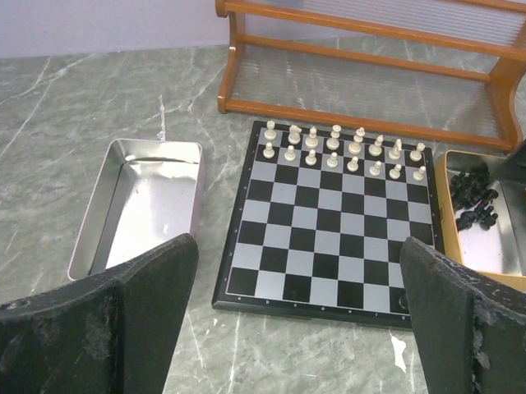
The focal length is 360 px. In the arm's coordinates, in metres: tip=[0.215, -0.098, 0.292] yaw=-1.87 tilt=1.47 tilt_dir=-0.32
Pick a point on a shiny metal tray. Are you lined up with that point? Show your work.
Shiny metal tray: pixel (145, 205)
Spot straight below the gripper: (268, 357)
Error right in the picture ≈ -0.174 m
Error up in the picture ≈ 0.178 m
Picture right, in the arm's axes = (cos(yaw), sin(yaw)) = (cos(-1.87), sin(-1.87)) = (-0.295, -0.956)
Picture up, in the arm's axes = (-sin(yaw), cos(yaw)) = (0.956, -0.295)
Move = error right × picture right + error up × picture up = -0.174 × (-0.295, -0.956) + 0.178 × (0.956, -0.295) = (0.221, 0.114) m
Target = tip + move = (0.215, -0.098) + (0.221, 0.114) = (0.436, 0.016) m
Length of the move = √(0.221² + 0.114²) = 0.249 m
Lined up (within 0.02 m)? 0.249 ≥ 0.02, so no
